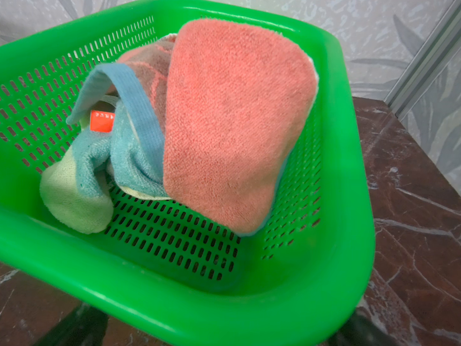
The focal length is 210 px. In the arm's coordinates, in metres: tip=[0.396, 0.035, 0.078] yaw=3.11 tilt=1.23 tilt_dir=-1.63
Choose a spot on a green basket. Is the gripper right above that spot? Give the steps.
Green basket: at (249, 298)
Going straight down, the gripper lands at: (208, 300)
Offset right in the image ≈ 0.013 m
Offset up in the image ≈ -0.006 m
Image right, in the arm's axes = (cos(yaw), sin(yaw)) = (cos(3.11), sin(3.11)) = (-1.000, 0.032)
Image up, in the arm's axes = (-sin(yaw), cos(yaw)) = (-0.032, -1.000)
Move = offset right × image right + offset up × image up = 0.013 × (-1.000, 0.032) + (-0.006) × (-0.032, -1.000) = (-0.013, 0.006) m
Goal = tip + move = (0.396, 0.035) + (-0.013, 0.006) = (0.383, 0.041) m
Distance to move = √((-0.013)² + 0.006²) = 0.014 m
Lined up (within 0.02 m)? 0.014 < 0.02, so yes
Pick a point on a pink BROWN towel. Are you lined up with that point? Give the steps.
Pink BROWN towel: at (243, 84)
Going straight down, the gripper lands at: (208, 300)
Offset right in the image ≈ 0.019 m
Offset up in the image ≈ 0.105 m
Image right, in the arm's axes = (cos(yaw), sin(yaw)) = (cos(3.11), sin(3.11)) = (-1.000, 0.032)
Image up, in the arm's axes = (-sin(yaw), cos(yaw)) = (-0.032, -1.000)
Move = offset right × image right + offset up × image up = 0.019 × (-1.000, 0.032) + 0.105 × (-0.032, -1.000) = (-0.022, -0.104) m
Goal = tip + move = (0.396, 0.035) + (-0.022, -0.104) = (0.374, -0.069) m
Distance to move = √((-0.022)² + (-0.104)²) = 0.106 m
Lined up (within 0.02 m)? 0.106 ≥ 0.02, so no
